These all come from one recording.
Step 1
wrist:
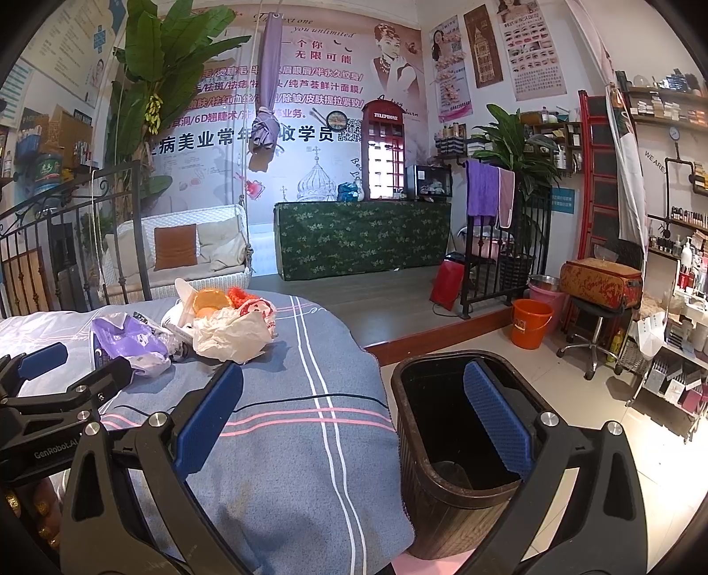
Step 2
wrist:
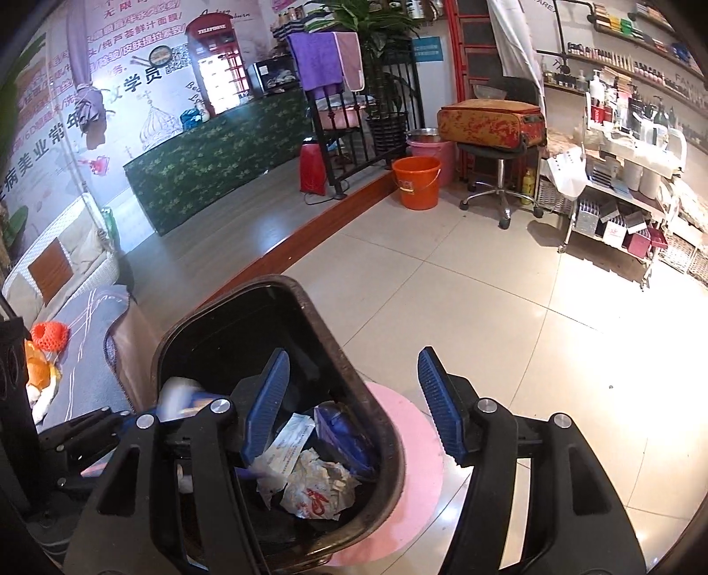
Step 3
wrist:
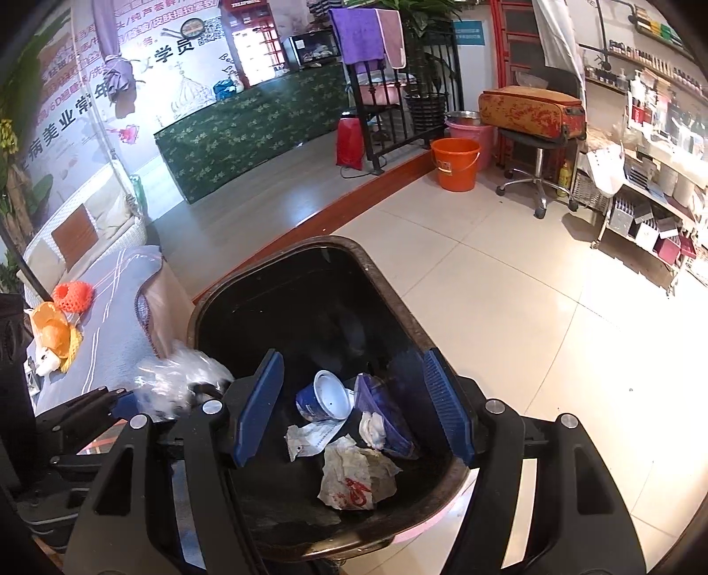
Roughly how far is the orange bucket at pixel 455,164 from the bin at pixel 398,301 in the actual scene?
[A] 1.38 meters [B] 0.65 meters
[A]
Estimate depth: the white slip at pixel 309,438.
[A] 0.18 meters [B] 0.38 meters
[B]
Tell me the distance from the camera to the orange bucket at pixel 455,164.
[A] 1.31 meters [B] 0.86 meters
[A]
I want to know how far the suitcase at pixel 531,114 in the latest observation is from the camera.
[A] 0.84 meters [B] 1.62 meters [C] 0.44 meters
[A]
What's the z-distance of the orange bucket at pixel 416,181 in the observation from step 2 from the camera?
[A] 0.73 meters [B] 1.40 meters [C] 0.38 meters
[B]
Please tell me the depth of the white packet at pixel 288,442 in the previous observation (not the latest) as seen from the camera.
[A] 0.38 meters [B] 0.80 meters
[A]
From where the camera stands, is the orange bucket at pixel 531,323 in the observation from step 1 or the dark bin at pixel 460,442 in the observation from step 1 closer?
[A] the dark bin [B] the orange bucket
[A]
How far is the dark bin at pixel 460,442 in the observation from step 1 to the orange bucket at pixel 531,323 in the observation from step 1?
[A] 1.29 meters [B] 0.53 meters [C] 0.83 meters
[A]
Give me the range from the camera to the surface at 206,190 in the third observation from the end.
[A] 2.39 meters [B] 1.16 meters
[A]
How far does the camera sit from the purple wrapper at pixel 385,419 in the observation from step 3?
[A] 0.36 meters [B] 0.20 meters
[A]
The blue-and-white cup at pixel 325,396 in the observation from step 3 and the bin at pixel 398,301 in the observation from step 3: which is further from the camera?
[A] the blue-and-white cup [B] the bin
[A]
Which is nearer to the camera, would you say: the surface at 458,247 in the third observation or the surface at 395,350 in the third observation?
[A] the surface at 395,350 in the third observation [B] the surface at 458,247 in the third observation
[A]
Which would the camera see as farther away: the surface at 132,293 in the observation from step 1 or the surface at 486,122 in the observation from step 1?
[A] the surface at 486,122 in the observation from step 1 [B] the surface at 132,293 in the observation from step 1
[A]
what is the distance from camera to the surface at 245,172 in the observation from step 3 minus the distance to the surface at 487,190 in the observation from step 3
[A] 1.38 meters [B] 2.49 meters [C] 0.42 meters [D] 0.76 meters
[D]
